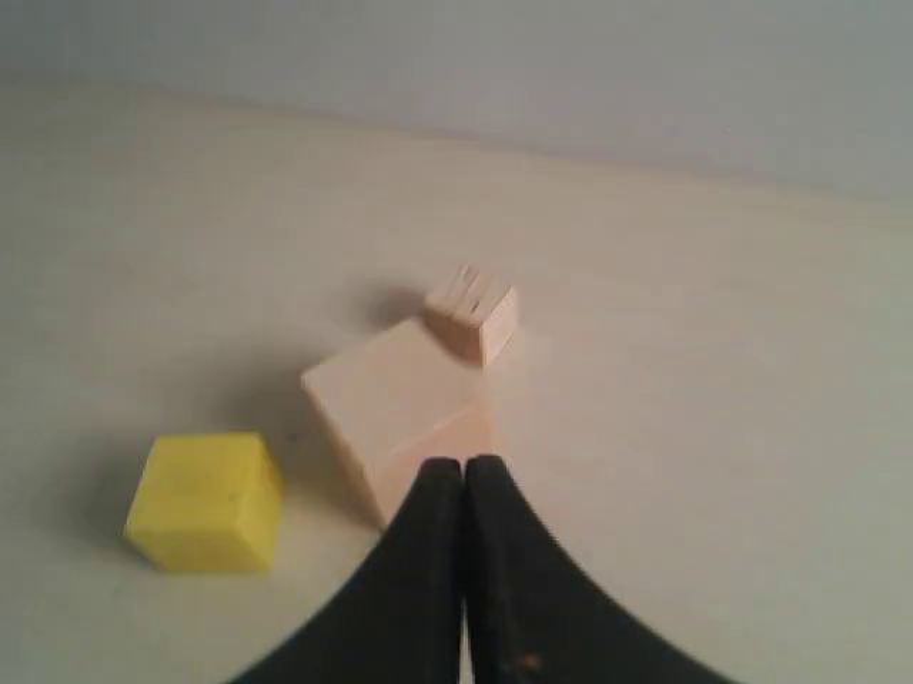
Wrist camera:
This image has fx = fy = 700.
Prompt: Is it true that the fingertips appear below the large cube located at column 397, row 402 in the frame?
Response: yes

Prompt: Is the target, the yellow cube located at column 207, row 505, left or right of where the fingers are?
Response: left

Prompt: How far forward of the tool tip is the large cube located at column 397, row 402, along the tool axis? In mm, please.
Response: 243 millimeters

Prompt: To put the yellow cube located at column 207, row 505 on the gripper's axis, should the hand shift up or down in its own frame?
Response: down

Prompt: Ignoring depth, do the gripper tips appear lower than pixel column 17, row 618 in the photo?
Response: no

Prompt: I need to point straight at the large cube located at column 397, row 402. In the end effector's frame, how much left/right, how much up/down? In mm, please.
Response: 30 millimeters to the left; 106 millimeters down

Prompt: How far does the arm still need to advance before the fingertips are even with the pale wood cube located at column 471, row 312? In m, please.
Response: 0.340 meters

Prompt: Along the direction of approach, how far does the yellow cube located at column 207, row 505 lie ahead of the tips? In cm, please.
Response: 21.3 centimeters

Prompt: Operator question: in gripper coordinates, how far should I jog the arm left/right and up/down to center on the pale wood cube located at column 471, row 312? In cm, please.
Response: 1.4 centimeters to the right; 9.0 centimeters down

